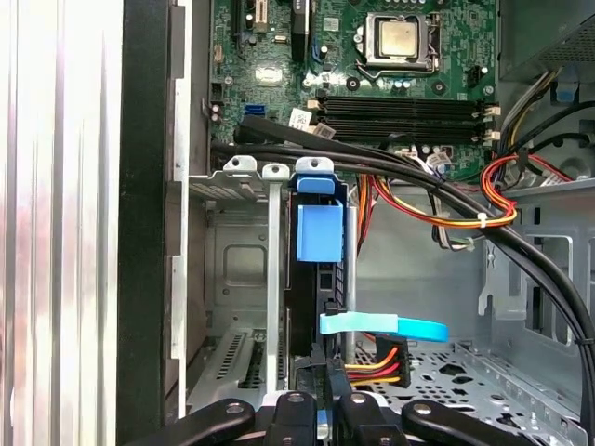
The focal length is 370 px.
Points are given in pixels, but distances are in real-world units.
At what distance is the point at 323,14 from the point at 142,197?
251 mm

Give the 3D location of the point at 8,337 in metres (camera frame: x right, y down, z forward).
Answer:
(-0.252, 0.096, 0.317)

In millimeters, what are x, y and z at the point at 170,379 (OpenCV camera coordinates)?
(-55, 65, 157)

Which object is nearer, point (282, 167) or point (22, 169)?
point (282, 167)

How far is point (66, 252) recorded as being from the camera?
1.048 ft

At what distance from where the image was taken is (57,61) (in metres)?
0.321

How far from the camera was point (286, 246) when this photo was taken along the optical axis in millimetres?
177

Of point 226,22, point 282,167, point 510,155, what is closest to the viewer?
point 282,167

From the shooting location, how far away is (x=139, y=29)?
0.151m

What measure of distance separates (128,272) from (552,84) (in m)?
0.377

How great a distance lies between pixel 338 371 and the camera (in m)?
0.138

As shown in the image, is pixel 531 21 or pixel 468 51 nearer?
pixel 531 21

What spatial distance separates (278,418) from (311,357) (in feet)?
0.211

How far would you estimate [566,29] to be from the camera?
0.821 feet

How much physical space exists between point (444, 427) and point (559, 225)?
8.18 inches

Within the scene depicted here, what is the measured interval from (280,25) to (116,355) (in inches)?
11.08

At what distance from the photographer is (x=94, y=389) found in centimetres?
32.0

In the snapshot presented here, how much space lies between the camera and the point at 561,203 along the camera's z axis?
0.242m

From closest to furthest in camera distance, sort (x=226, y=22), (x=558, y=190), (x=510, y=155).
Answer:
(x=558, y=190), (x=510, y=155), (x=226, y=22)

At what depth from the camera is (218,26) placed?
12.17 inches

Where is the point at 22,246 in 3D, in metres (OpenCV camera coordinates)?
(-0.241, 0.017, 0.318)

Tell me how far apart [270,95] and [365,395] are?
0.261 meters
